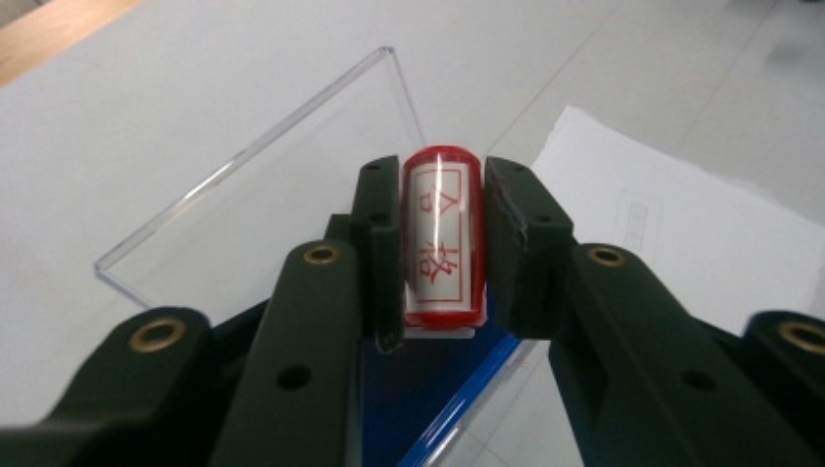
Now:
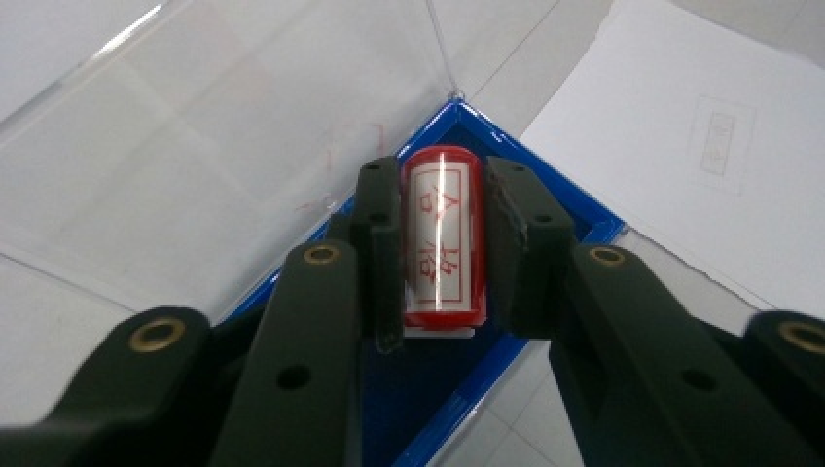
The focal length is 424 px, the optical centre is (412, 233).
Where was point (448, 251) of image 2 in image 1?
moved
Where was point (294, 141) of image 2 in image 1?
[317, 220]
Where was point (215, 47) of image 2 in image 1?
[256, 148]
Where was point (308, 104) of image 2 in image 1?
[328, 192]
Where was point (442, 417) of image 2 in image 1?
[431, 432]
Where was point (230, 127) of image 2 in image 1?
[267, 209]
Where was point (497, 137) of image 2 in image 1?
hidden
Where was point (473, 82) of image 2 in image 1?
hidden
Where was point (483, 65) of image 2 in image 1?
hidden
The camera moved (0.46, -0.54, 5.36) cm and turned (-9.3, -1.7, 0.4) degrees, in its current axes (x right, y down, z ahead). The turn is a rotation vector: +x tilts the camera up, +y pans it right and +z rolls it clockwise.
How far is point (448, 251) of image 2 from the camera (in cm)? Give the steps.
Match in image 1: it moved, so can't triangulate
Estimated depth ≈ 10.4 cm
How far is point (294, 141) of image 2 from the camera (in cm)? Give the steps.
Match in image 1: (317, 220)
Lens distortion: small
Without the rotation = (317, 220) rotated by (9.3, 1.7, -0.4) degrees = (328, 151)
Shift in x = 328 - 294 = 34 px
Pixels from centre = 328 - 412 = -84 px
Depth = (focal length · move right - pixels from centre · move ahead) / shift = (424 · 0.46 - (-84) · 5.36) / 34 = (195.04 - (-450.24)) / 34 = 645.28 / 34 = 19.0 cm
